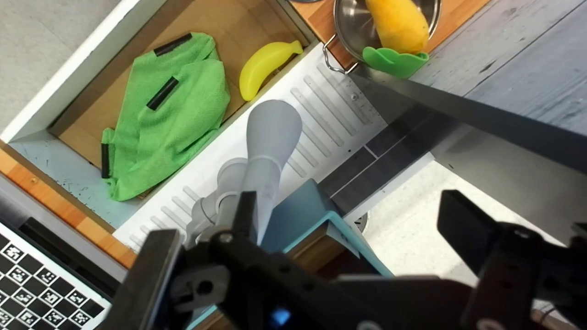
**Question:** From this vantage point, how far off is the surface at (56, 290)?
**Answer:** The camera is 14.8 inches from the surface at (56, 290).

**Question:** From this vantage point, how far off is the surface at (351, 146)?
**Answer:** The camera is 15.1 inches from the surface at (351, 146).

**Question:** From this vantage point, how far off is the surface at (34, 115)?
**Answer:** The camera is 14.8 inches from the surface at (34, 115).

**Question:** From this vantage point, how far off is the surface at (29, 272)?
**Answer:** The camera is 14.5 inches from the surface at (29, 272).

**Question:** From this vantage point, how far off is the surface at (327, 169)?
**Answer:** The camera is 15.4 inches from the surface at (327, 169).

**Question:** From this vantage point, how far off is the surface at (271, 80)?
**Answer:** The camera is 16.7 inches from the surface at (271, 80).

